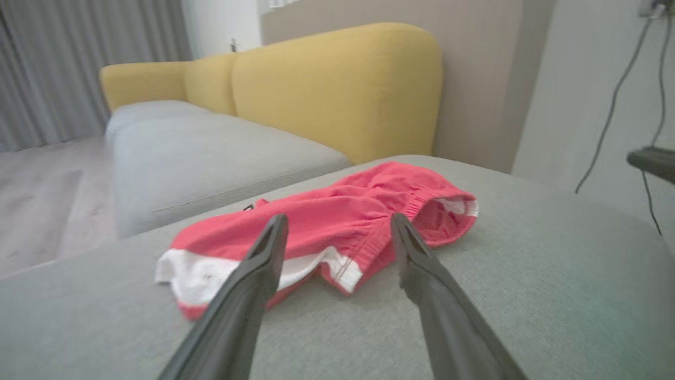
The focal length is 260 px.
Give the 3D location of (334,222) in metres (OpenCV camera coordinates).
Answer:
(-0.004, 0.019, 0.229)

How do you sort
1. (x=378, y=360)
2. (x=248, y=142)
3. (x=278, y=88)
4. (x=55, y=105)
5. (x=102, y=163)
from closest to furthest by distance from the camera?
(x=378, y=360) < (x=248, y=142) < (x=278, y=88) < (x=102, y=163) < (x=55, y=105)

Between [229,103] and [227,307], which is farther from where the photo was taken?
[229,103]

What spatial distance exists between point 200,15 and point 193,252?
10.139 ft

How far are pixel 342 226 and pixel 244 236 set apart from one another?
82 millimetres

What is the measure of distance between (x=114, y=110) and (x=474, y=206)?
2.853 metres

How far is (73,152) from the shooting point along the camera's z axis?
2.086m

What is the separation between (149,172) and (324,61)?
0.583 metres

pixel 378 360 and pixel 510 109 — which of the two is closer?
pixel 378 360

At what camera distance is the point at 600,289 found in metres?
0.238

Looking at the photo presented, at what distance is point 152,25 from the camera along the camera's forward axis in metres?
2.678

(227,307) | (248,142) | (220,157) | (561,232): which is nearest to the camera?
(227,307)

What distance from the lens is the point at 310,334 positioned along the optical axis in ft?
0.611

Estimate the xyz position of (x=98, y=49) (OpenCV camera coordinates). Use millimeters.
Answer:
(-2436, -1555, 2470)

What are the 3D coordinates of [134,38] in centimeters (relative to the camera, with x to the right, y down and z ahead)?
(-216.8, -174.0, 261.9)

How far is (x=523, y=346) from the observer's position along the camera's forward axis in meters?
0.188

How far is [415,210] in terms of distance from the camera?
25.6 cm

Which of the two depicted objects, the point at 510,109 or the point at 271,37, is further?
the point at 271,37

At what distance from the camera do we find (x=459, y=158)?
878mm

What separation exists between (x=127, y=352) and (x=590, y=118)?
1107 millimetres

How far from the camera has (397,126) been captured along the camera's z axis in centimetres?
74.8

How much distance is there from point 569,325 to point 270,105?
1.184 meters

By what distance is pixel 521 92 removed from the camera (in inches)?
30.50
